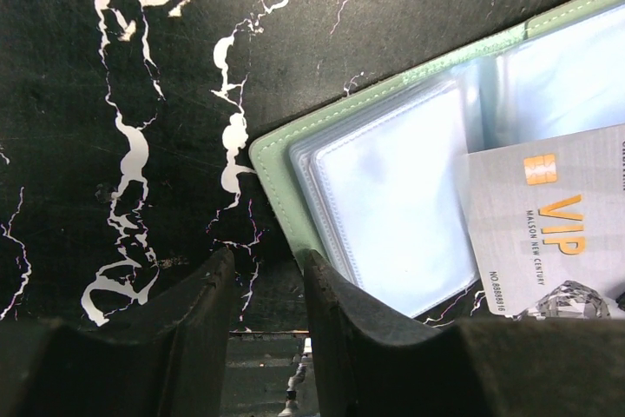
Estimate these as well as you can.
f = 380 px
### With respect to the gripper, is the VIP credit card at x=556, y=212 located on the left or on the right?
Easy: right.

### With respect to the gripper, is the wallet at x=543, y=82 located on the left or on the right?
Easy: right.

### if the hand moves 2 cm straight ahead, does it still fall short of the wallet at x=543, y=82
yes

